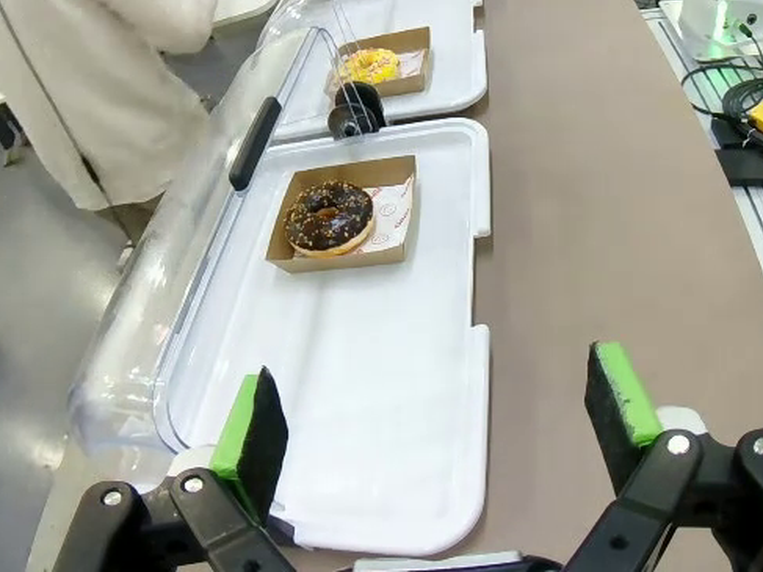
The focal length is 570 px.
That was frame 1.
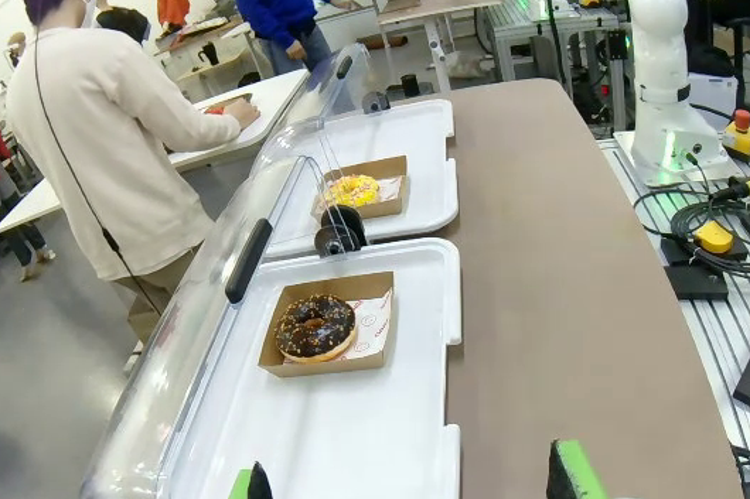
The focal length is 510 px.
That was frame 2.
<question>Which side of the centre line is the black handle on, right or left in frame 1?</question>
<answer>left</answer>
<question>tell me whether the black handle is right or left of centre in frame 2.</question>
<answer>left</answer>
